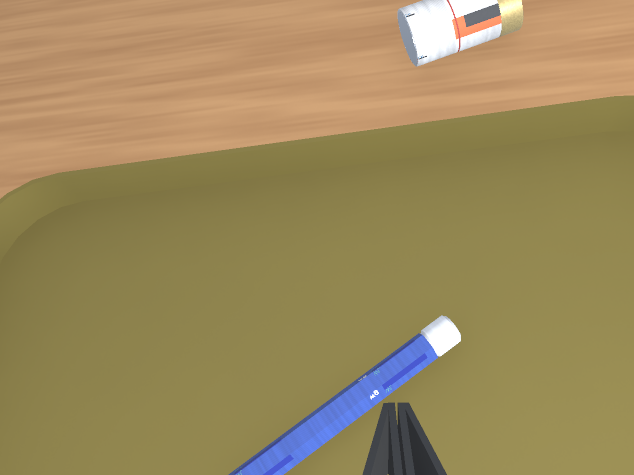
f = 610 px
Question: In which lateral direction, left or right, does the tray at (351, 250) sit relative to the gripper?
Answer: Aligning the TCP with the tray at (351, 250) requires a shift to the left.

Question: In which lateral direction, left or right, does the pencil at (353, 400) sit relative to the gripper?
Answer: Aligning the TCP with the pencil at (353, 400) requires a shift to the left.

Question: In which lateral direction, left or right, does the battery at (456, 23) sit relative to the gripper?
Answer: Aligning the TCP with the battery at (456, 23) requires a shift to the right.

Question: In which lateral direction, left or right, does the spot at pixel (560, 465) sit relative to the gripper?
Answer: Aligning the TCP with the spot at pixel (560, 465) requires a shift to the right.

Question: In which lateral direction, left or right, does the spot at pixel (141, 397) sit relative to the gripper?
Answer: Aligning the TCP with the spot at pixel (141, 397) requires a shift to the left.

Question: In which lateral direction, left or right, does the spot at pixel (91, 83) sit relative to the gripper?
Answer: Aligning the TCP with the spot at pixel (91, 83) requires a shift to the left.

